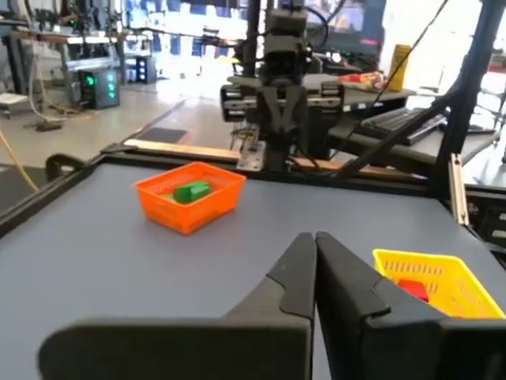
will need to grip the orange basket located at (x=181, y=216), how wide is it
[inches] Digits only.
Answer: 7
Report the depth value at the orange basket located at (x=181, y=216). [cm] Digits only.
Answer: 49
